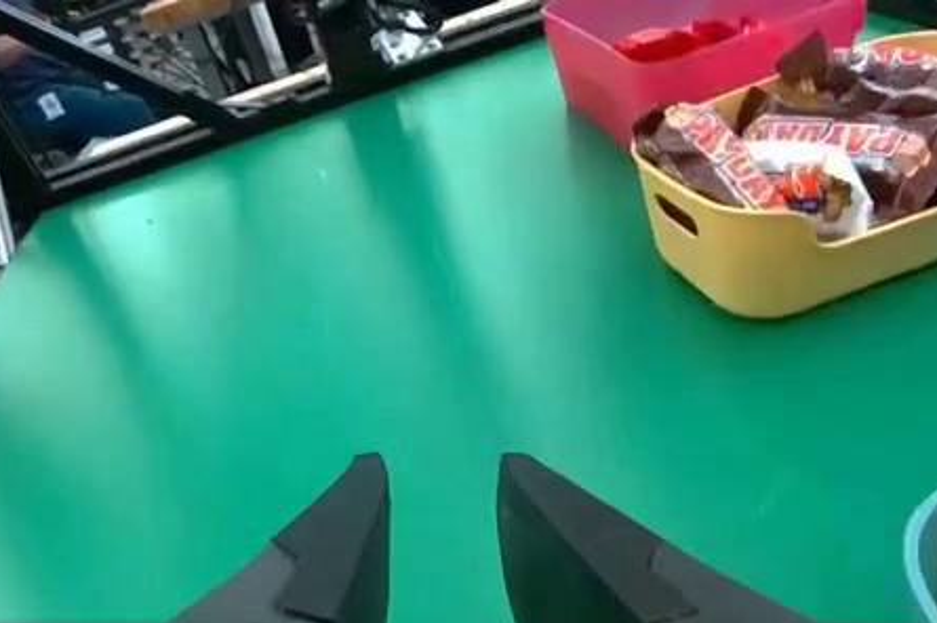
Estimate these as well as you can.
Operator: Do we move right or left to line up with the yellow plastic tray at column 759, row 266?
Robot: right
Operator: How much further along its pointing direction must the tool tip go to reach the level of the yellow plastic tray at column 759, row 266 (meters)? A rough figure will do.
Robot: approximately 0.17 meters
